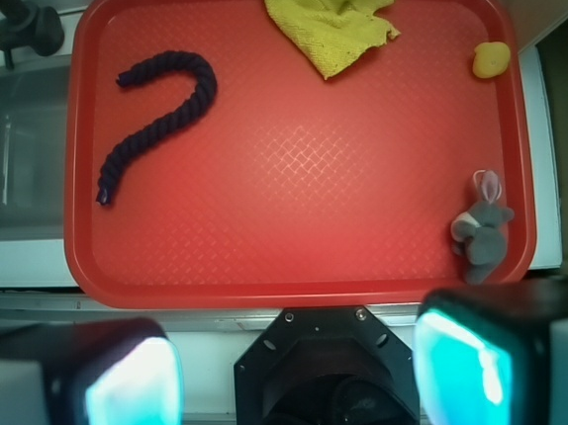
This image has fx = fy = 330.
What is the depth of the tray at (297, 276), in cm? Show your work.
Actual size: about 41.5 cm
Edges: (67, 144), (528, 144)
Size in pixels = 528 - 67 = 461 px
Distance from the camera = focal length * actual size / size in pixels = 330 * 41.5 / 461 = 29.7 cm
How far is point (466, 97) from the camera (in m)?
0.304
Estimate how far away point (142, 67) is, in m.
0.289
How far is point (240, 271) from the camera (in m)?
0.288
